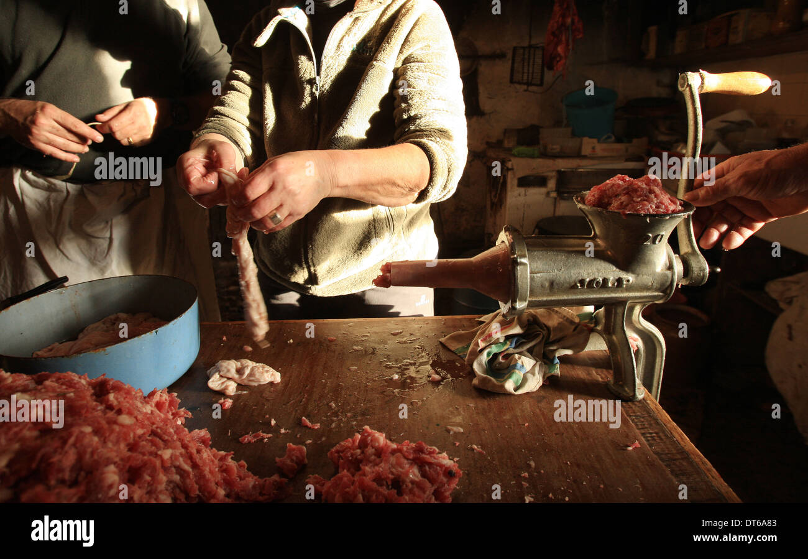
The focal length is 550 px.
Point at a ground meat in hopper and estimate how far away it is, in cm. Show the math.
Location: (633, 196)
Edge pixels: (588, 193), (681, 203)
Span in pixels = √((681 − 588)² + (203 − 193)²) = 94 px
Real span ≈ 9.1 cm
Depth = focal length × real span ÷ span in pixels = 550 × 9.1 ÷ 94 = 53.2 cm
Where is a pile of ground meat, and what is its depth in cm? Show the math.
Location: (388, 472)
Edge pixels: (310, 477), (460, 473)
Span in pixels = √((460 − 310)² + (477 − 473)²) = 150 px
Real span ≈ 13.5 cm
Depth = focal length × real span ÷ span in pixels = 550 × 13.5 ÷ 150 = 49.5 cm
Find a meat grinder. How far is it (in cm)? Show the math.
Location: (600, 262)
Edge pixels: (506, 316), (767, 87)
Span in pixels = √((767 − 506)² + (316 − 87)²) = 347 px
Real span ≈ 35.5 cm
Depth = focal length × real span ÷ span in pixels = 550 × 35.5 ÷ 347 = 56.3 cm
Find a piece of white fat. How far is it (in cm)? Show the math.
Location: (239, 375)
Edge pixels: (207, 377), (279, 372)
Span in pixels = √((279 − 207)² + (377 − 372)²) = 72 px
Real span ≈ 8.3 cm
Depth = focal length × real span ÷ span in pixels = 550 × 8.3 ÷ 72 = 63.4 cm
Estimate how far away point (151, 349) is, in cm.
59.0
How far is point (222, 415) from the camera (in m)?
0.59
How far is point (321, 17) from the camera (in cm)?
75.3
